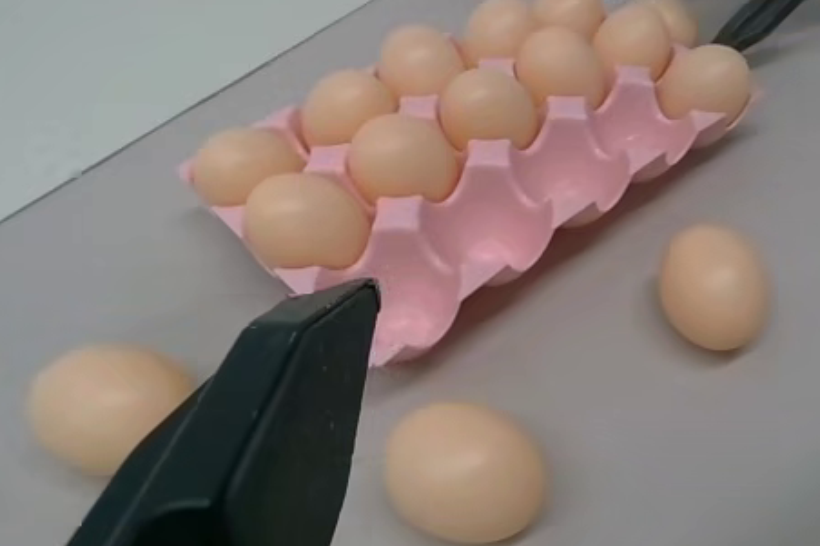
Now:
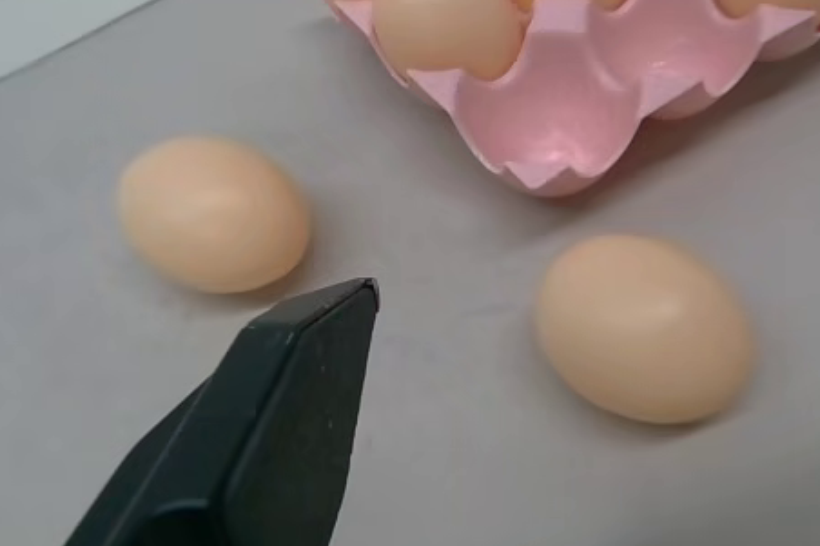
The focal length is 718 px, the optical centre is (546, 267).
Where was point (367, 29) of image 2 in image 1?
[240, 233]
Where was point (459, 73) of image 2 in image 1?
[317, 269]
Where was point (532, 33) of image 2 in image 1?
[376, 230]
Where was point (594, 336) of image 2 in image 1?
[426, 484]
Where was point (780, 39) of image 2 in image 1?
[570, 221]
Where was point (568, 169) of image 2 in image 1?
[407, 346]
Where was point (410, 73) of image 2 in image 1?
[277, 271]
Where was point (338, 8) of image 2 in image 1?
[214, 213]
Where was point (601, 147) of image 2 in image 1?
[436, 317]
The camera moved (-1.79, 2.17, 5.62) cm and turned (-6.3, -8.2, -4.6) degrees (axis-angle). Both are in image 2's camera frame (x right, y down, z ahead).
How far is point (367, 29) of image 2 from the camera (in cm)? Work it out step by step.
In image 1: (240, 233)
Lens distortion: small
Without the rotation = (240, 233) rotated by (6.3, 8.2, 4.6) degrees = (359, 137)
Parallax in y = 137 - 29 = 108 px
Pixels from centre = 137 - 267 = -130 px
Depth = (focal length * move down - pixels from centre * move ahead) / parallax = (718 * 2.17 - (-130) * 5.62) / 108 = (1558.06 - (-730.6)) / 108 = 2288.66 / 108 = 21.2 cm
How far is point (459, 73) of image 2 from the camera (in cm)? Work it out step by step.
In image 1: (317, 269)
Lens distortion: small
Without the rotation = (317, 269) rotated by (6.3, 8.2, 4.6) degrees = (428, 177)
Parallax in y = 177 - 73 = 104 px
Pixels from centre = 177 - 267 = -90 px
Depth = (focal length * move down - pixels from centre * move ahead) / parallax = (718 * 2.17 - (-90) * 5.62) / 104 = (1558.06 - (-505.8)) / 104 = 2063.86 / 104 = 19.8 cm
